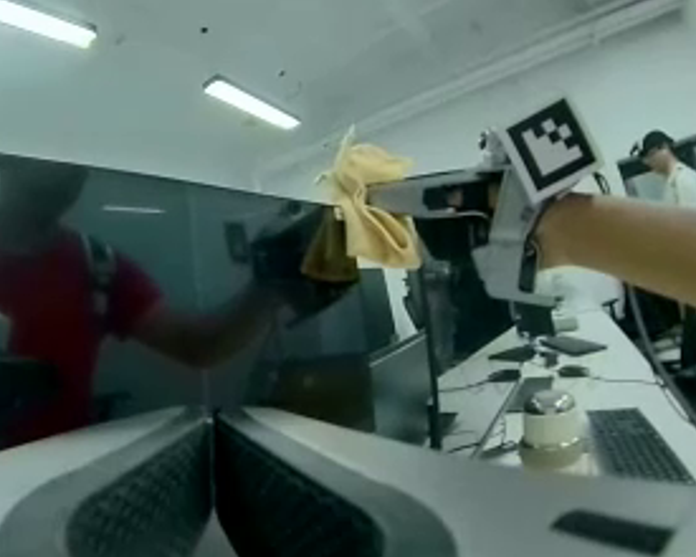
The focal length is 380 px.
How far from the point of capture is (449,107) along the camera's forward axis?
3.907 m

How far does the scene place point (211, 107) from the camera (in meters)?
3.627

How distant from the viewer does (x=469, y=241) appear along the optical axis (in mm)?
365

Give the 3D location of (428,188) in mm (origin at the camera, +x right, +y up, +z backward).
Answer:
(68, 72, -322)

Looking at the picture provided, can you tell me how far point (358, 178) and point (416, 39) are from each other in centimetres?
392.7

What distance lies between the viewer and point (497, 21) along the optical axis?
351.5cm

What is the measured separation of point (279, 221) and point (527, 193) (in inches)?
7.32

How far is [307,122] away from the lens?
175.38 inches

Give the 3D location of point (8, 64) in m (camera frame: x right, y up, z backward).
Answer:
(-2.621, 1.713, -1.915)

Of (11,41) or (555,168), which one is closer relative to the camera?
(555,168)

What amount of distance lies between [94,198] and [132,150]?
12.907 ft

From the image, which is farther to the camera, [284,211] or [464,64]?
[464,64]

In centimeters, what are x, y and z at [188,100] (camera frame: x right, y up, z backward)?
(-153.9, 182.7, -336.0)

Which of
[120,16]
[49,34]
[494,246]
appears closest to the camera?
[494,246]

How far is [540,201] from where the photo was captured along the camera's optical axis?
285 millimetres

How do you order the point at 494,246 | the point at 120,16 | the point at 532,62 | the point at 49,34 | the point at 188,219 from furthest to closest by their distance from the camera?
1. the point at 532,62
2. the point at 120,16
3. the point at 49,34
4. the point at 494,246
5. the point at 188,219

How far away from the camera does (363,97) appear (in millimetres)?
4179

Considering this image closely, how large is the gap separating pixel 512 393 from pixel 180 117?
3.874 metres

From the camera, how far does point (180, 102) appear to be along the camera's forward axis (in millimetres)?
3352

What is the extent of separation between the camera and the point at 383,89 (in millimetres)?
4063

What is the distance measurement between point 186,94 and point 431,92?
2509 millimetres

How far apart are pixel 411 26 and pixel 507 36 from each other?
1.085 m

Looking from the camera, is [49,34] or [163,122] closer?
[49,34]
